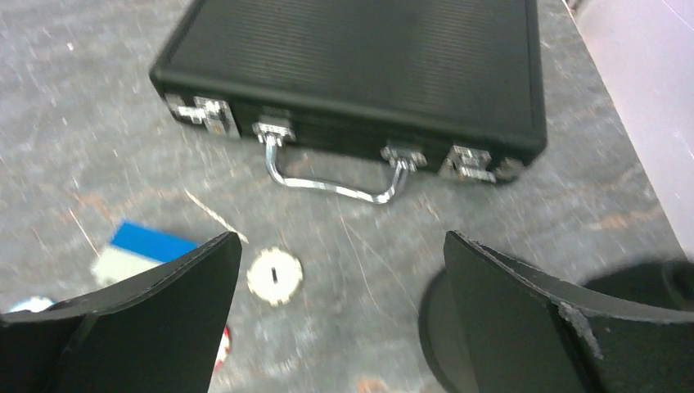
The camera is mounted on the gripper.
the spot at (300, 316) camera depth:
24.8cm
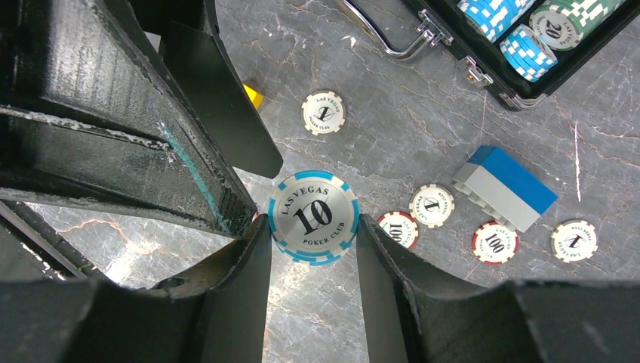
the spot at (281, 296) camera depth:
31.8cm
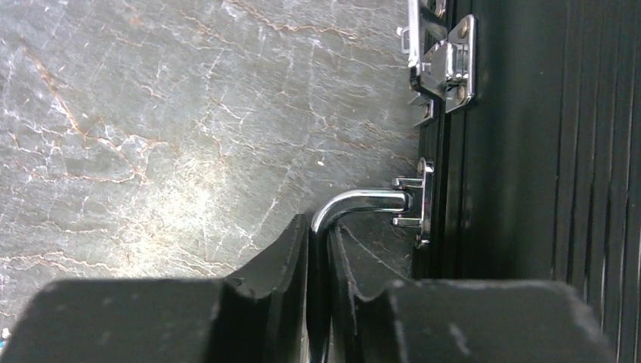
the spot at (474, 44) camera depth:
10.0cm
